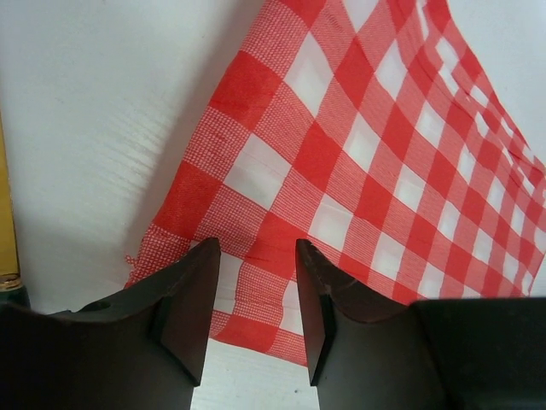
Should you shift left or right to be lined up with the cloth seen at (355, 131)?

right

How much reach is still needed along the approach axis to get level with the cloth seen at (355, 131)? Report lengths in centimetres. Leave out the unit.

8.3

